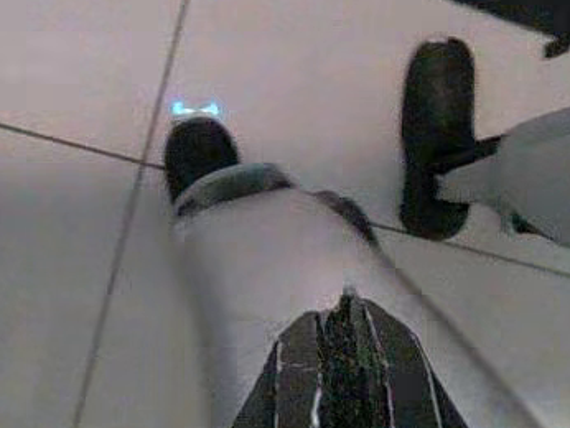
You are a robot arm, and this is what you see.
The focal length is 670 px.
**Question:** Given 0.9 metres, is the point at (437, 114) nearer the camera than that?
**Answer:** yes

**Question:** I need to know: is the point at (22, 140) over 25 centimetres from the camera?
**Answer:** yes

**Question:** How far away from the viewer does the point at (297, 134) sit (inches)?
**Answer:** 24.6

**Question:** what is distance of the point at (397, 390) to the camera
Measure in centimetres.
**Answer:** 8.2

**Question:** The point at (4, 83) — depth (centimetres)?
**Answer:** 55.6

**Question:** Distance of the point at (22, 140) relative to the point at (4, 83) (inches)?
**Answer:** 2.0

